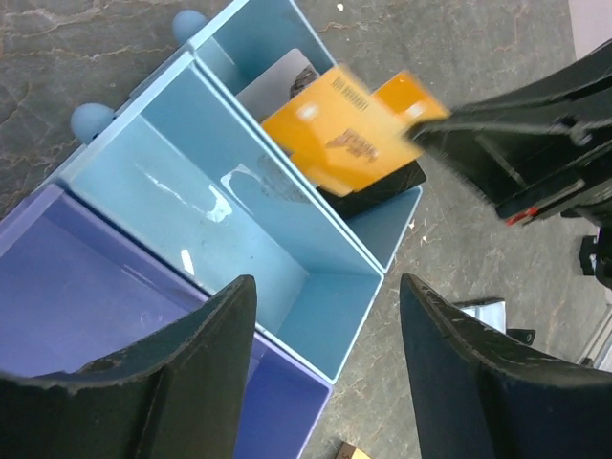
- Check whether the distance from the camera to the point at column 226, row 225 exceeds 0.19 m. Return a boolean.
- True
